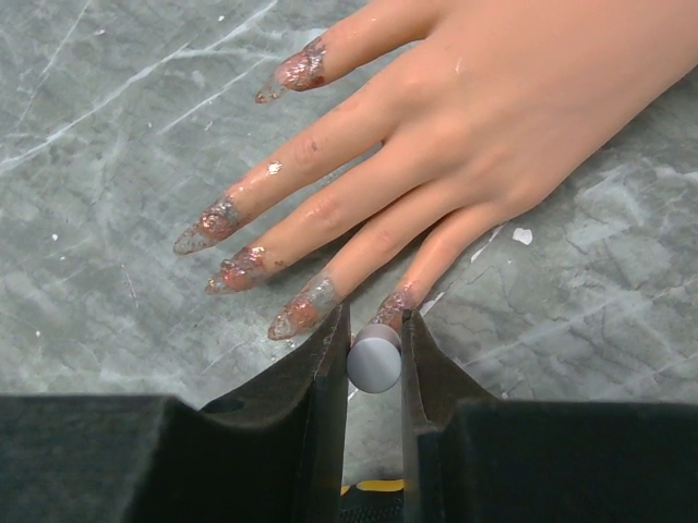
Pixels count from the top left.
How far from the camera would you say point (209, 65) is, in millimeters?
The depth is 218 mm.

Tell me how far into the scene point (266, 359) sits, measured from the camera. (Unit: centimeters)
Its depth is about 19.8 cm.

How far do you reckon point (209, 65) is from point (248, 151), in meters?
They're about 0.045 m apart.

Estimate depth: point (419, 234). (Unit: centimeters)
It's 18.5 cm away.

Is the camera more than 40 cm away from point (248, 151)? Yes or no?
No.

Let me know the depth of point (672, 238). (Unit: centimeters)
About 16.1 cm.

